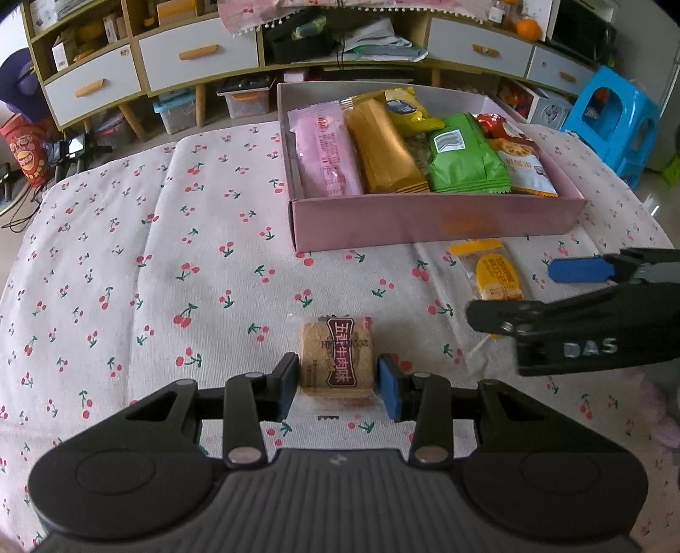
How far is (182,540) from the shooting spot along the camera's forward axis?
0.034 m

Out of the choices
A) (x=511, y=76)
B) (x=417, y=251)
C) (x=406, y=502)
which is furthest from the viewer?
(x=511, y=76)

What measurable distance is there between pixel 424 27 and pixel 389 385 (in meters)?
1.123

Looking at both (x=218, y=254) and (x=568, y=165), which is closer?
(x=218, y=254)

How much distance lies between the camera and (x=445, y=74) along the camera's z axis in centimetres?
104.7

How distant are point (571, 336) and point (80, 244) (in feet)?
1.105

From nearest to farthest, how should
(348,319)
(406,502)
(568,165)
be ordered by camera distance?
(406,502) → (348,319) → (568,165)

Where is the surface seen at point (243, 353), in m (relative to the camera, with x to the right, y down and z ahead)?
(-0.051, 0.035, 0.166)

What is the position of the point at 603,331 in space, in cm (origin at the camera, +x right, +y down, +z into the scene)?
(9.3, 1.5, 8.0)

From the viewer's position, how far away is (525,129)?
352 mm

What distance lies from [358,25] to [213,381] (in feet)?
3.648

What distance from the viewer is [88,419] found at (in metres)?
0.135

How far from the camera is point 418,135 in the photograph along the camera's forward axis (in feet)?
0.773

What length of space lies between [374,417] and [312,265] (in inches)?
3.91

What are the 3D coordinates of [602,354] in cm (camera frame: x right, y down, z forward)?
(9.4, 2.3, 8.0)

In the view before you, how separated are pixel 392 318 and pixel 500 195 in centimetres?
10.9

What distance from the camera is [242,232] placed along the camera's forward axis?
0.215 meters

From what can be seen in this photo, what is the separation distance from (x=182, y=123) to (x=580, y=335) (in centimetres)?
118.2

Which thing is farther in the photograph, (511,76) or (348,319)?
(511,76)

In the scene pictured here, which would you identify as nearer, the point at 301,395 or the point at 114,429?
the point at 114,429

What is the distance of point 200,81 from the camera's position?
2.487 feet

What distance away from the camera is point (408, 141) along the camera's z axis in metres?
0.229

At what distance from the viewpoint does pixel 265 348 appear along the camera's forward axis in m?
0.168
